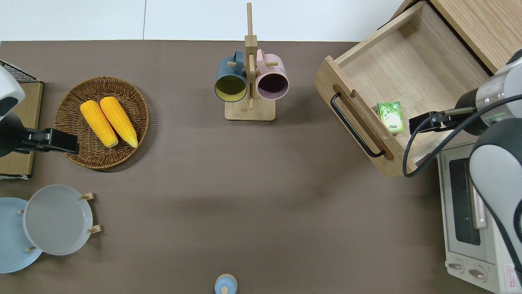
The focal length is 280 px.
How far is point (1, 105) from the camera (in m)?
0.349
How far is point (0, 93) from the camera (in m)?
0.345
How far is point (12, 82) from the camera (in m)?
0.355
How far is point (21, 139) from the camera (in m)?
0.414
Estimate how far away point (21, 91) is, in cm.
35.8
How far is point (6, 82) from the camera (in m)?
0.351
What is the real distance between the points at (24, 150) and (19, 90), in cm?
12.9
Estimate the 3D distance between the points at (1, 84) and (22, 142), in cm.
11.2
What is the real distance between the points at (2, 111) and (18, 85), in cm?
3.7
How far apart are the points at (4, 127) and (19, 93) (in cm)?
6.7
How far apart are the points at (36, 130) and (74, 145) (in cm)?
5.5
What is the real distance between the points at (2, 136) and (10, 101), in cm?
6.4
